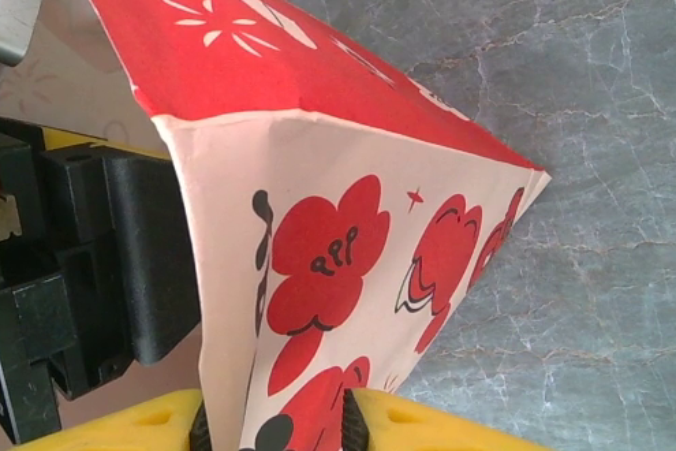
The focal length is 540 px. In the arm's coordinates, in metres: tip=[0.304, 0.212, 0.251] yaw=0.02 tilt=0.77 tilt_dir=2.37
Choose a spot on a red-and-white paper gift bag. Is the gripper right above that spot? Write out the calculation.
Red-and-white paper gift bag: at (318, 317)
Going straight down, the gripper lands at: (520, 299)
Offset right in the image ≈ -0.006 m
Offset up in the image ≈ 0.013 m (measured parallel to the ground, though from here the point appears below the landing spot)
Image right, in the arm's axes = (cos(yaw), sin(yaw)) = (cos(0.02), sin(0.02)) = (1.000, 0.020)
Image up, in the arm's axes = (-sin(yaw), cos(yaw)) = (-0.020, 1.000)
Move = offset right × image right + offset up × image up = -0.006 × (1.000, 0.020) + 0.013 × (-0.020, 1.000) = (-0.006, 0.013) m
Goal = tip + move = (0.304, 0.212) + (-0.006, 0.013) = (0.298, 0.225) m
Distance to move = √((-0.006)² + 0.013²) = 0.014 m
Lined up (within 0.02 m)? 0.014 < 0.02, so yes
